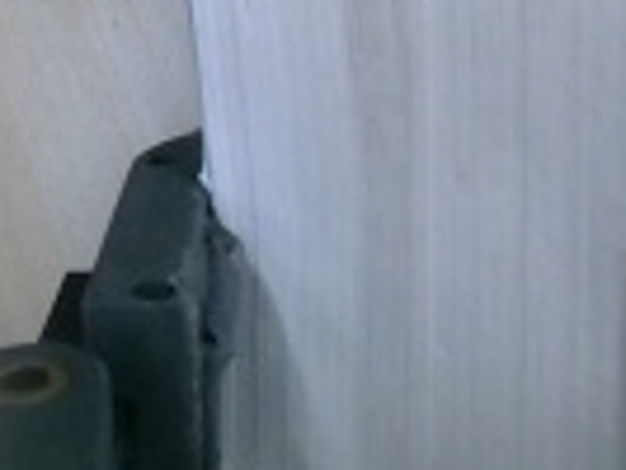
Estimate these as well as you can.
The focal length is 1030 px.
the spot at 72,232/the spot at 378,11 farther from lens	spot at 72,232
range to the spot at 242,284 (cm)	9
the spot at 360,298 depth from viewpoint (cm)	8
the spot at 496,448 camera distance (cm)	8
distance camera to the spot at 383,124 (cm)	8
the spot at 609,350 camera depth (cm)	8
